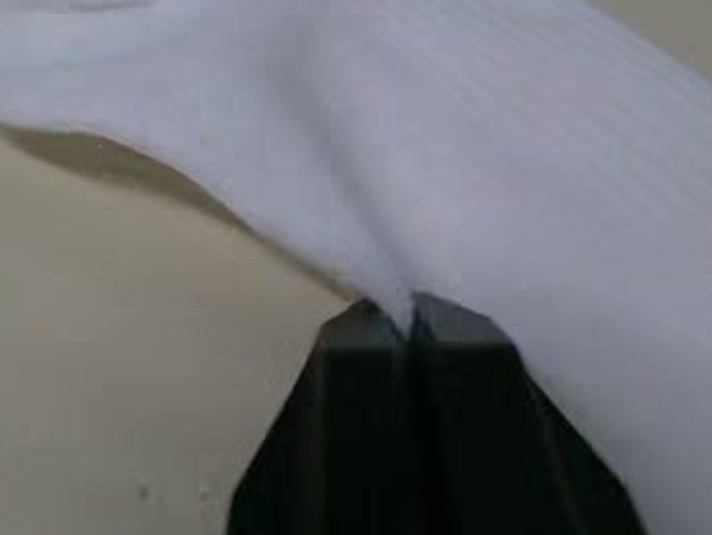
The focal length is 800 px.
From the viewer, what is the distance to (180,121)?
0.103 metres

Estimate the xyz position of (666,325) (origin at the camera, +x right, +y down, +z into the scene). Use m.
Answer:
(0.037, 0.007, 0.097)

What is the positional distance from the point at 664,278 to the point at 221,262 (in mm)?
59

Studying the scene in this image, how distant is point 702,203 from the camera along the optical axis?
0.102 meters

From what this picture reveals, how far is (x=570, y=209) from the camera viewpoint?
0.102m

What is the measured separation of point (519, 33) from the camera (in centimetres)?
11.5

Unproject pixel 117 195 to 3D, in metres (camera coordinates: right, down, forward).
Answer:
(-0.036, -0.011, 0.120)

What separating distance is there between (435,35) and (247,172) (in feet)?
0.122

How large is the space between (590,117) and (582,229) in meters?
0.017

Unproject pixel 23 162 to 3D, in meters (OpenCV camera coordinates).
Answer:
(-0.053, -0.017, 0.123)

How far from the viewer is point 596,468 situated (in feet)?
0.224

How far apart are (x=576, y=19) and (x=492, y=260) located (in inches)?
1.69

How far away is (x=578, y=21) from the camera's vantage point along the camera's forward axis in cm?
11.7

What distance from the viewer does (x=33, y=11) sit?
0.384 feet

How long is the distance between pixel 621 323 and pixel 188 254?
0.059 m

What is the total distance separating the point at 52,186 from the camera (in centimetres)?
12.1

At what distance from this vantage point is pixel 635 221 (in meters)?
0.101

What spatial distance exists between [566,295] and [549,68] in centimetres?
3.4
